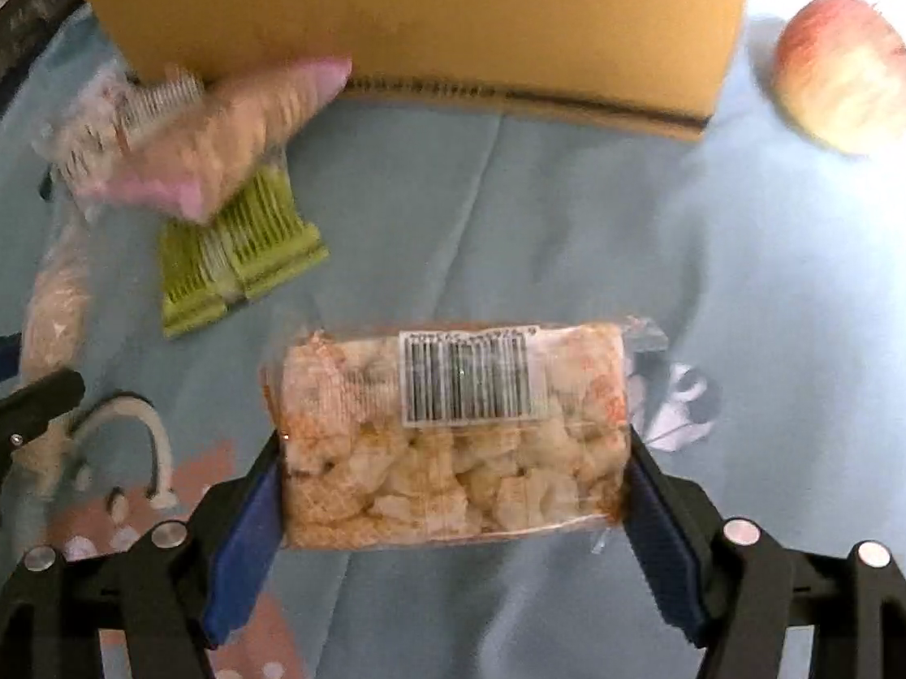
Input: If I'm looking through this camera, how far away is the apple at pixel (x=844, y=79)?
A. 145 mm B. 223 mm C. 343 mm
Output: A.
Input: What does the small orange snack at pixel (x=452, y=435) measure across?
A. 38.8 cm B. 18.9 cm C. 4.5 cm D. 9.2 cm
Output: C.
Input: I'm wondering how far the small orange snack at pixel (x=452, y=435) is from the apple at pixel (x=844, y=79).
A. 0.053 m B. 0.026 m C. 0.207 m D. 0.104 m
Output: C.
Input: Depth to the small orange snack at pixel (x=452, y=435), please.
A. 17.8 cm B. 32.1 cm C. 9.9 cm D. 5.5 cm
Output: C.
